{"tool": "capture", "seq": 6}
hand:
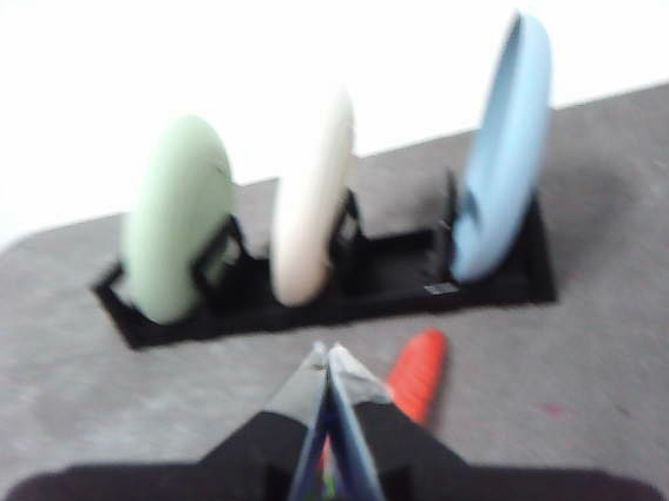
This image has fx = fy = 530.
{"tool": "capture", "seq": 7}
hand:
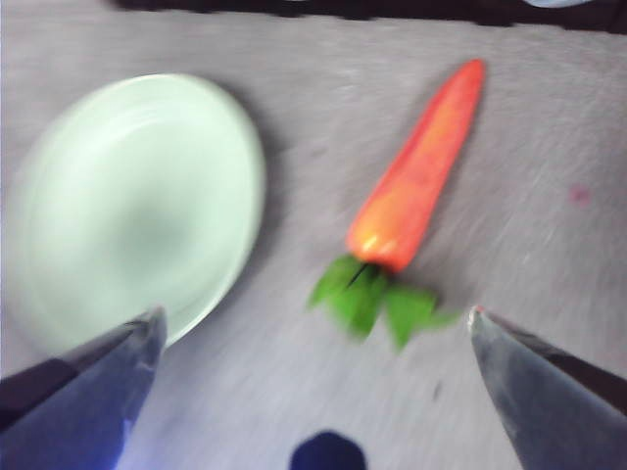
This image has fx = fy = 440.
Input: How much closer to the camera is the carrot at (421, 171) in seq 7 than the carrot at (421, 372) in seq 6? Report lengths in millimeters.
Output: 99 millimetres.
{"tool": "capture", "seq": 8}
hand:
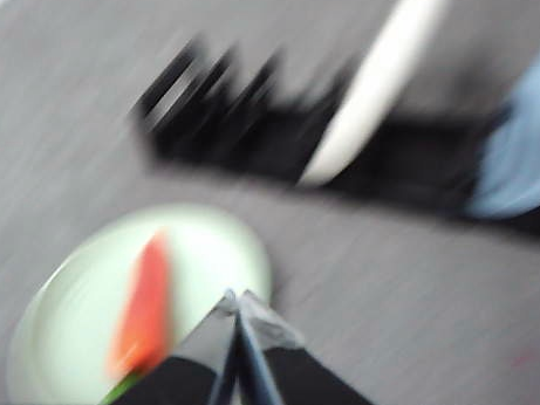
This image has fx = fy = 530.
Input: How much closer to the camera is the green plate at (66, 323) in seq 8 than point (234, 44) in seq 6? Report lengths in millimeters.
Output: 345 millimetres.
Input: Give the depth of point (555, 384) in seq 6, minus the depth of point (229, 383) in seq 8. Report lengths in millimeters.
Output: 226 millimetres.
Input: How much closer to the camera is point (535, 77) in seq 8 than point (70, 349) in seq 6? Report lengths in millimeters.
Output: 97 millimetres.
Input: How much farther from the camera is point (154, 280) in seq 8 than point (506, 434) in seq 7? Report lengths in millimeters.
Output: 334 millimetres.
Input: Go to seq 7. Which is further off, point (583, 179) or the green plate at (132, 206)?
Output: The green plate at (132, 206).
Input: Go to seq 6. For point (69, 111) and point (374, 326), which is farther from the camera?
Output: Point (69, 111).
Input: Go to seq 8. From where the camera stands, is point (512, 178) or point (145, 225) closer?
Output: Point (512, 178).
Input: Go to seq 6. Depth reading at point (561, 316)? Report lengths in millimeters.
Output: 388 millimetres.
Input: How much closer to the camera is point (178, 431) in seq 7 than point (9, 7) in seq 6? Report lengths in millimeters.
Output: 548 millimetres.
